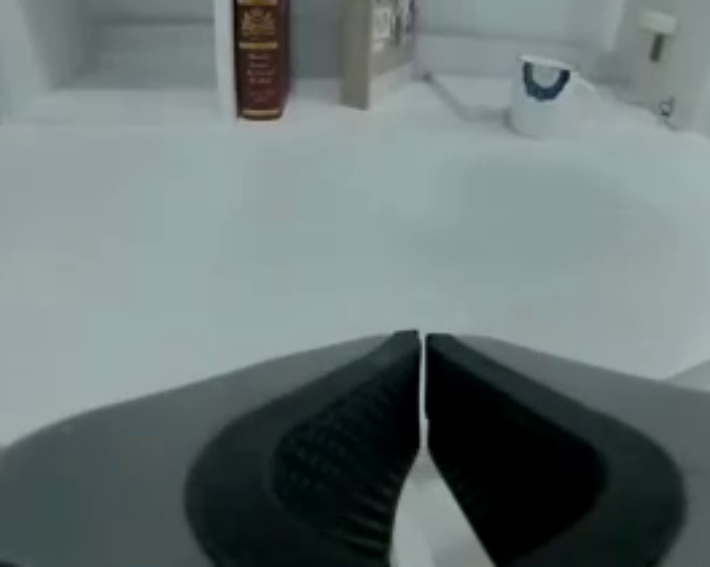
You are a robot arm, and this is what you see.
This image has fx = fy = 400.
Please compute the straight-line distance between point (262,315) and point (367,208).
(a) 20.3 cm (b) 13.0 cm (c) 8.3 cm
b
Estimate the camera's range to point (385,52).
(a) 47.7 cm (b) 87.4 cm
a
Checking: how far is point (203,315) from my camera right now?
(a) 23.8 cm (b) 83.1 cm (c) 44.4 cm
a
